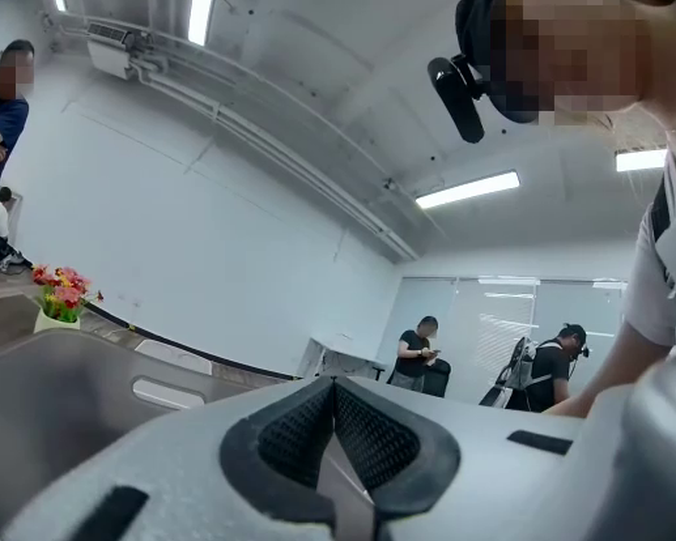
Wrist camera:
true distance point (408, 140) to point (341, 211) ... 5 feet
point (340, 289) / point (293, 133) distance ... 8 feet
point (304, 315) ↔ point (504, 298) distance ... 9 feet
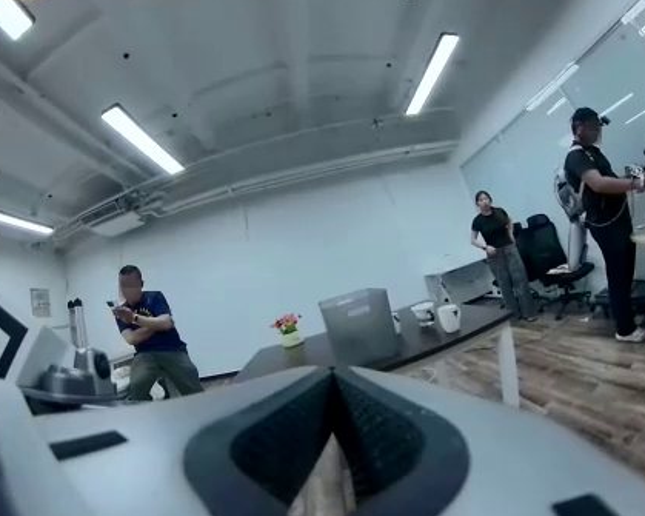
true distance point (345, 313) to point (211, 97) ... 11 feet
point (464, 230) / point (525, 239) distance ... 5 feet
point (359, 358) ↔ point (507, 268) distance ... 8 feet
